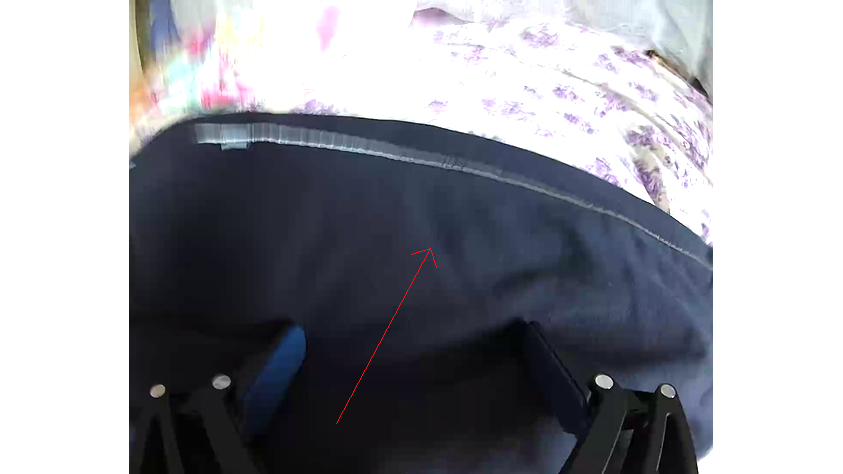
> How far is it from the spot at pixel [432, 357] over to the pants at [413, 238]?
0.054 m
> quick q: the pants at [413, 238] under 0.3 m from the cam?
yes
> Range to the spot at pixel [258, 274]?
0.108 m
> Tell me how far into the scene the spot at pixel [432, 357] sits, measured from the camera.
0.100 m
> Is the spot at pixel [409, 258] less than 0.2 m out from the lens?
yes
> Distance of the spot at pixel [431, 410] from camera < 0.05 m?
no
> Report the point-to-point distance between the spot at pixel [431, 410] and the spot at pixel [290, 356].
0.059 m
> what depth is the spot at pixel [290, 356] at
0.085 m
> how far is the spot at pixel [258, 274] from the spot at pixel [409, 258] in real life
0.072 m
